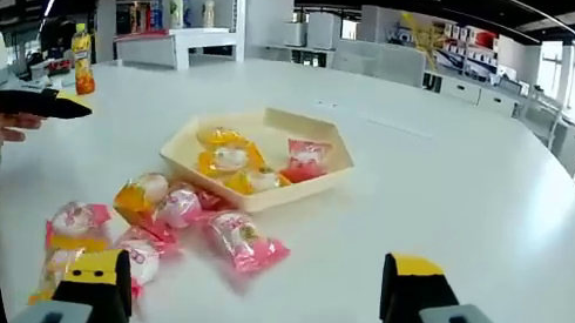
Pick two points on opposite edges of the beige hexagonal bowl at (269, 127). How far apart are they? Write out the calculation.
True size ~ 18.6 cm
Edges: (172, 171), (345, 148)
Apparent size = sqrt((345 - 172)**2 + (171 - 148)**2) = 175 px
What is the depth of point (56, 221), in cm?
14.8
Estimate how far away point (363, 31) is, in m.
5.890
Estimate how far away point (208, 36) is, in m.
1.008
